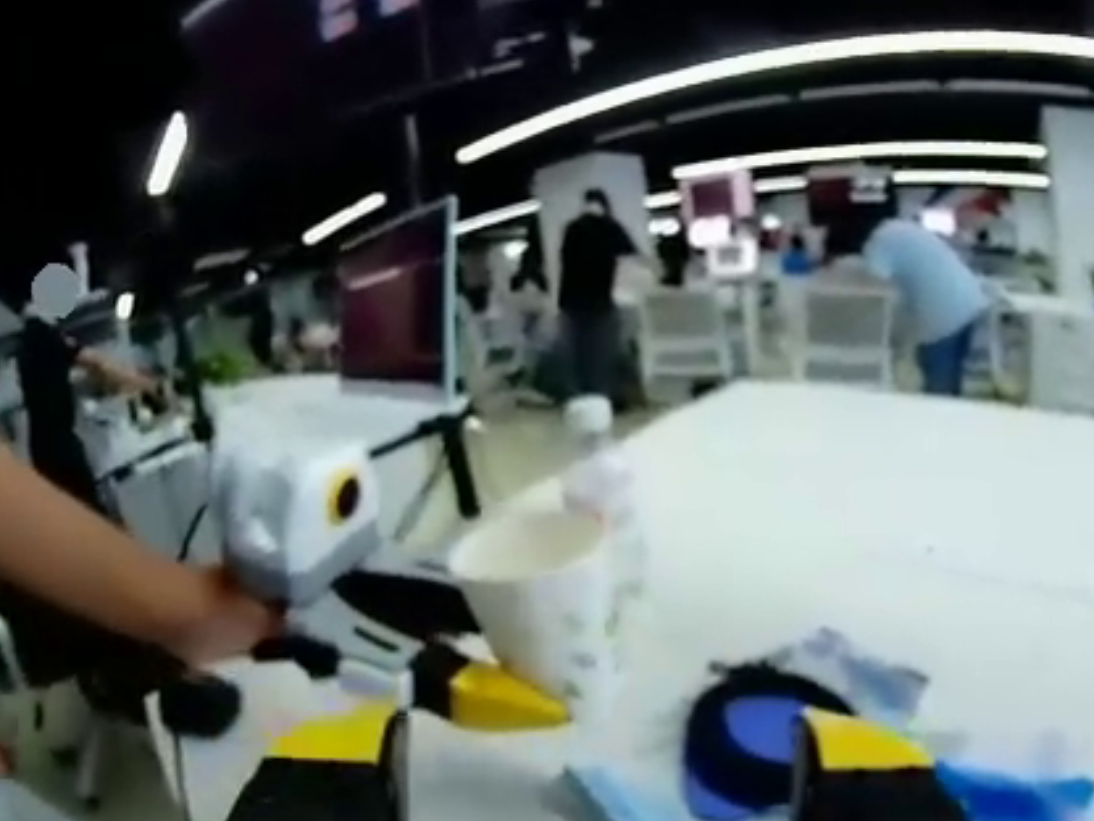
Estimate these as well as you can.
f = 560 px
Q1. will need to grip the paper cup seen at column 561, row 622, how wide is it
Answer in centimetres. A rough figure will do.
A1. around 6 centimetres

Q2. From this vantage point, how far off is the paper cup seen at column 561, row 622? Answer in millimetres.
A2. around 208 millimetres

